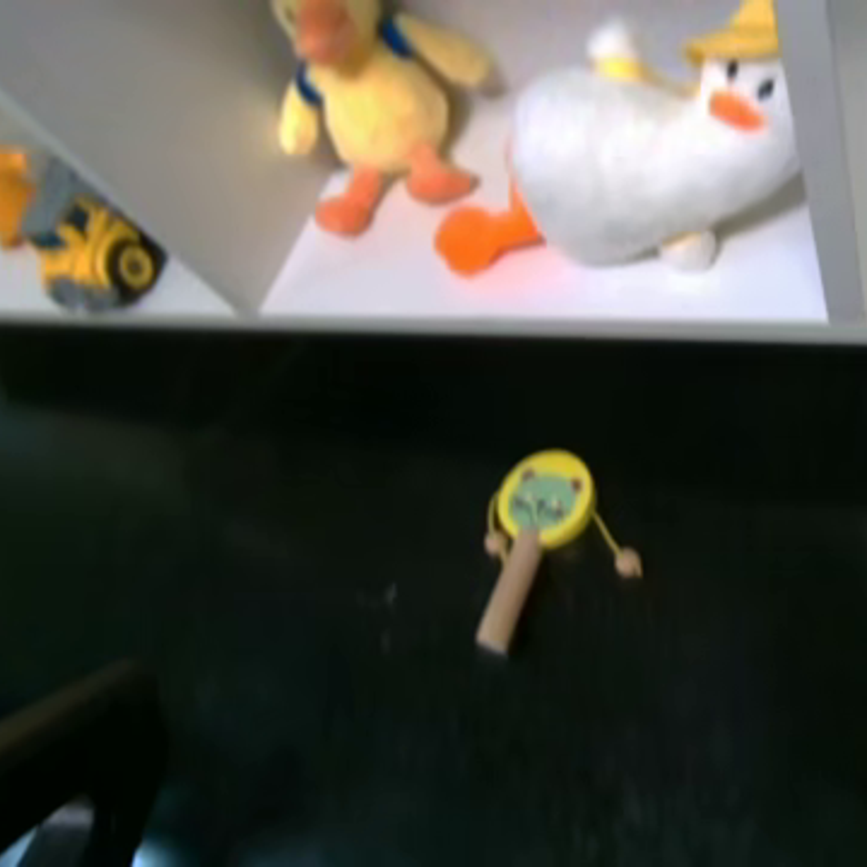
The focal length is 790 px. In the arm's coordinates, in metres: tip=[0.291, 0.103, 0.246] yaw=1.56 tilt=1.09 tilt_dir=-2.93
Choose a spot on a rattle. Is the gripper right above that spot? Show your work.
Rattle: at (543, 514)
Going straight down, the gripper lands at: (800, 845)
Error right in the picture ≈ -0.101 m
Error up in the picture ≈ 0.146 m
Picture right, in the arm's axes = (cos(yaw), sin(yaw)) = (cos(1.56), sin(1.56)) = (0.011, 1.000)
Picture up, in the arm's axes = (-sin(yaw), cos(yaw)) = (-1.000, 0.011)
Move = error right · picture right + error up · picture up = -0.101 · (0.011, 1.000) + 0.146 · (-1.000, 0.011) = (-0.147, -0.099) m
Goal = tip + move = (0.291, 0.103) + (-0.147, -0.099) = (0.144, 0.004) m
Distance to move = √((-0.147)² + (-0.099)²) = 0.177 m
Lined up (within 0.02 m)? 0.177 ≥ 0.02, so no
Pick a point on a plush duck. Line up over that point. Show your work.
Plush duck: at (362, 83)
Going straight down, the gripper lands at: (800, 845)
Error right in the picture ≈ -0.144 m
Error up in the picture ≈ 0.328 m
Picture right, in the arm's axes = (cos(yaw), sin(yaw)) = (cos(1.56), sin(1.56)) = (0.011, 1.000)
Picture up, in the arm's axes = (-sin(yaw), cos(yaw)) = (-1.000, 0.011)
Move = error right · picture right + error up · picture up = -0.144 · (0.011, 1.000) + 0.328 · (-1.000, 0.011) = (-0.330, -0.140) m
Goal = tip + move = (0.291, 0.103) + (-0.330, -0.140) = (-0.039, -0.037) m
Distance to move = √((-0.330)² + (-0.140)²) = 0.358 m
Lined up already (within 0.02 m)? 0.358 ≥ 0.02, so no
